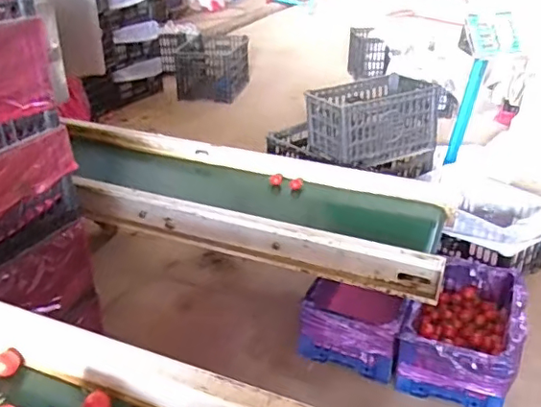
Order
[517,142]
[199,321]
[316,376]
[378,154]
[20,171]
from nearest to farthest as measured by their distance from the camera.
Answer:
[20,171] → [316,376] → [199,321] → [378,154] → [517,142]

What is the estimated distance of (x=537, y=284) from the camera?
171.5cm

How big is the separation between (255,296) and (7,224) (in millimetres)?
811

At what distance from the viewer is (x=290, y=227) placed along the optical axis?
123.1 centimetres

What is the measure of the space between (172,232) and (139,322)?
26.9 centimetres

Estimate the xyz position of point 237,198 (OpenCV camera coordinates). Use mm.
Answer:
(-104, -17, 1721)

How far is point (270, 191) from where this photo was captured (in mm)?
1583

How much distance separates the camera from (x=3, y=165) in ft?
3.207

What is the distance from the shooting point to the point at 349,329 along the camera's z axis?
1309 mm

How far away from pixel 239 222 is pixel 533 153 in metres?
1.840

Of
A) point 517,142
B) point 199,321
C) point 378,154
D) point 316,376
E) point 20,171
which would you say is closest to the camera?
point 20,171

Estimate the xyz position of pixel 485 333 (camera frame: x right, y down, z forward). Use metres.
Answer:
(0.541, 0.327, 1.375)

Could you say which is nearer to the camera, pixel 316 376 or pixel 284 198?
pixel 316 376

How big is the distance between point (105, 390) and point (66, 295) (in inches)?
25.62

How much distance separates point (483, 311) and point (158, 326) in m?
0.874

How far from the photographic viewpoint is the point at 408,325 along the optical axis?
4.169ft

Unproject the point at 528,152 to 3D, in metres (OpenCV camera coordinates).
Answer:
(1.201, -0.239, 2.549)

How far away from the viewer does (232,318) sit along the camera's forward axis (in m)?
1.570

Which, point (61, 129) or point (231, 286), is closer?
point (61, 129)

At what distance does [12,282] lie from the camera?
1045 mm

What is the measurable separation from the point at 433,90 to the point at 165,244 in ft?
3.440

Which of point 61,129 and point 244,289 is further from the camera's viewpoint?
point 244,289

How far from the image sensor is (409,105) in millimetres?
1721
